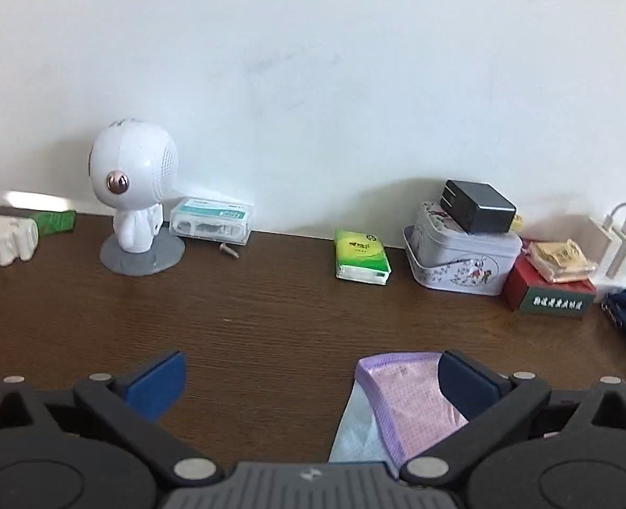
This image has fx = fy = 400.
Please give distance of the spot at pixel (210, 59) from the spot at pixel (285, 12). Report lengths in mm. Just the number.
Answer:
81
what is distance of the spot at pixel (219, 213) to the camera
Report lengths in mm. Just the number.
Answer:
382
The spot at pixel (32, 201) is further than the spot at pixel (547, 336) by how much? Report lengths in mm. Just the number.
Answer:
56
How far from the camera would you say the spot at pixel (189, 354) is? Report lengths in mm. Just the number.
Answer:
272
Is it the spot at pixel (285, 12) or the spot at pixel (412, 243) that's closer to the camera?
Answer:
spot at pixel (285, 12)
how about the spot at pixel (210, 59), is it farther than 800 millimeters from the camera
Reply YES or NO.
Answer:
NO
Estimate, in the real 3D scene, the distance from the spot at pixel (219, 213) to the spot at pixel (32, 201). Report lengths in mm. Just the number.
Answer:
251
